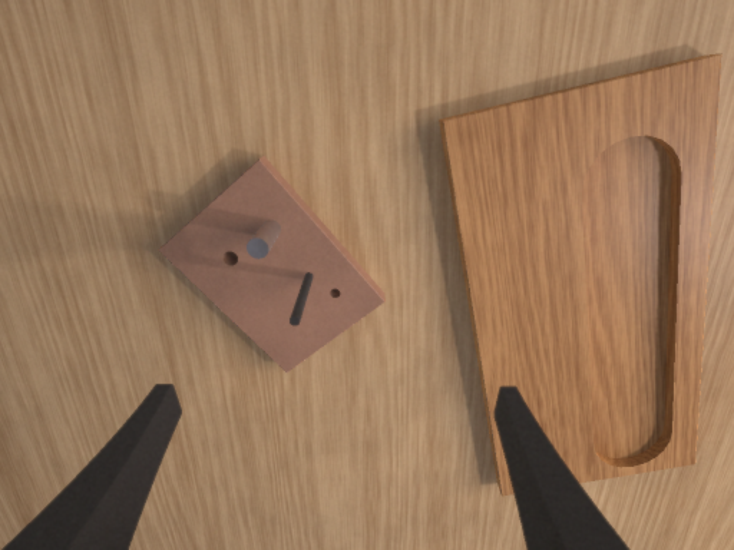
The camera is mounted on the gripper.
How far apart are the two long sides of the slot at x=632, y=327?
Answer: 42 millimetres
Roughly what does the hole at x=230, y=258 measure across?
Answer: 7 millimetres
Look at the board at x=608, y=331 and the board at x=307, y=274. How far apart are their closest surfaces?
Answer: 40 millimetres
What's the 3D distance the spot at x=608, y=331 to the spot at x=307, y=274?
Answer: 156 millimetres
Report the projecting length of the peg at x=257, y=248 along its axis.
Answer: 27 millimetres
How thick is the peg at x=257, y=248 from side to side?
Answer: 9 millimetres
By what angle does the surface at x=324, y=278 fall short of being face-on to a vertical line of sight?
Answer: 0°
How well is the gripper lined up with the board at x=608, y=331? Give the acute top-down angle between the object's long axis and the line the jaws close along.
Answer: 77°
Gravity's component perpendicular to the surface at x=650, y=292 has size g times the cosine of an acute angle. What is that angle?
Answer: 0°
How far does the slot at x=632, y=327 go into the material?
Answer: 7 millimetres
